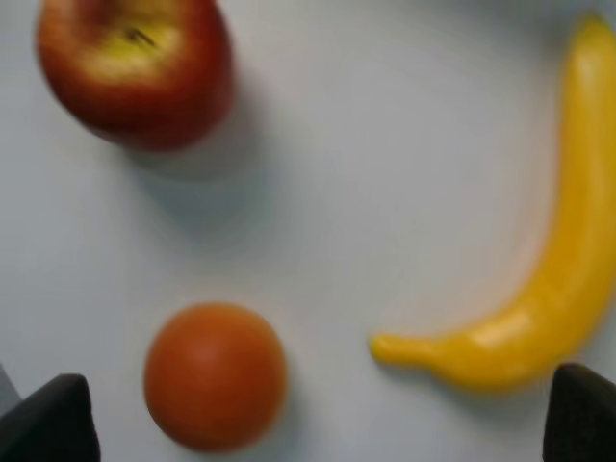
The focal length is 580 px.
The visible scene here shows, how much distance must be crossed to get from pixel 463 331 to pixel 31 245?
21.6 cm

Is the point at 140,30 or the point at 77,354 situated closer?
the point at 140,30

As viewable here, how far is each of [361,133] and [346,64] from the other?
0.035m

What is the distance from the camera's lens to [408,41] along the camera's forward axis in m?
0.293

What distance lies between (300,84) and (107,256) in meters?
0.128

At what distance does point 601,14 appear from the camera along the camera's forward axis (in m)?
0.298

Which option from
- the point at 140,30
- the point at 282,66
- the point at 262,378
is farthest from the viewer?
the point at 282,66

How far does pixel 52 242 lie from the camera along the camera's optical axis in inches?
11.41

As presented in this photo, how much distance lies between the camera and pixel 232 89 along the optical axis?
10.37 inches

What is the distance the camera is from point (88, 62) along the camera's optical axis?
0.725ft

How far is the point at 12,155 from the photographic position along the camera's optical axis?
0.284m

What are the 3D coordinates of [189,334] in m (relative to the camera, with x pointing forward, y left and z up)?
(0.253, 0.052, -0.044)

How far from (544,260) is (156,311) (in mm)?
191

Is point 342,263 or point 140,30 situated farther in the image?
point 342,263

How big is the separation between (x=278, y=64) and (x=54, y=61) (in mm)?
106

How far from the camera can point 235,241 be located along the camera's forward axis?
0.296 metres

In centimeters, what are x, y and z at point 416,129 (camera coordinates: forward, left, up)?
(29.7, -5.4, 5.2)

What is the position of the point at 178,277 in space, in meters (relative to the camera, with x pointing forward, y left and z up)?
(0.296, 0.066, -0.023)

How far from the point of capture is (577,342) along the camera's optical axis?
27.4 cm

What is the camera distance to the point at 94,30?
0.223m

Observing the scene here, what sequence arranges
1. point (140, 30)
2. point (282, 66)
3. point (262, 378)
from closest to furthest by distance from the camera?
1. point (140, 30)
2. point (262, 378)
3. point (282, 66)

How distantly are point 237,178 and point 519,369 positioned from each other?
0.163 metres
